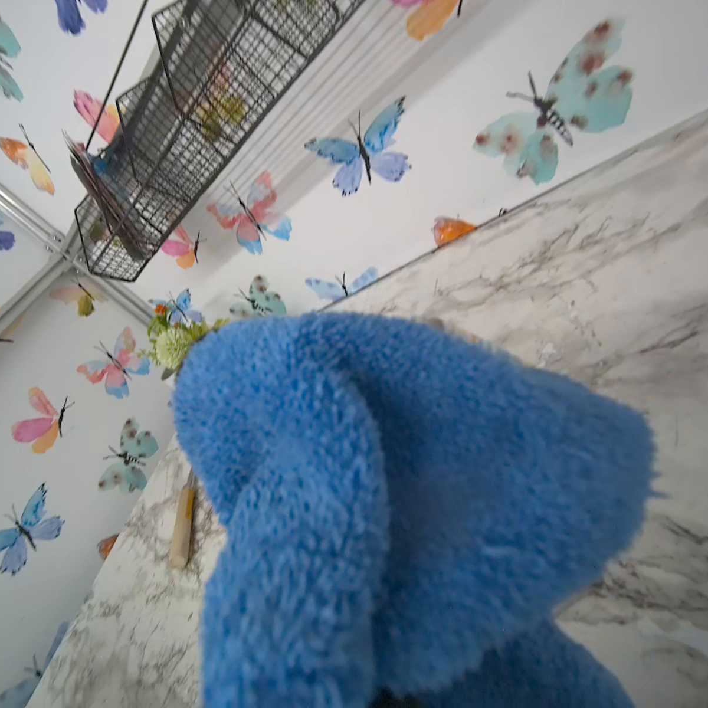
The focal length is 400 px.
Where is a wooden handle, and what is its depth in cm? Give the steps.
Location: (180, 539)
Opposite edges: (178, 568), (186, 487)
Size in pixels = √((186 − 178)² + (568 − 487)²) = 81 px
Real size ≈ 11.5 cm
Distance = focal length × real size / size in pixels = 400 × 11.5 / 81 = 56.8 cm
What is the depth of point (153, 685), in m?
0.423
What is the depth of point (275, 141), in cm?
55.4
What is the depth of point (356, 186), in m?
0.558
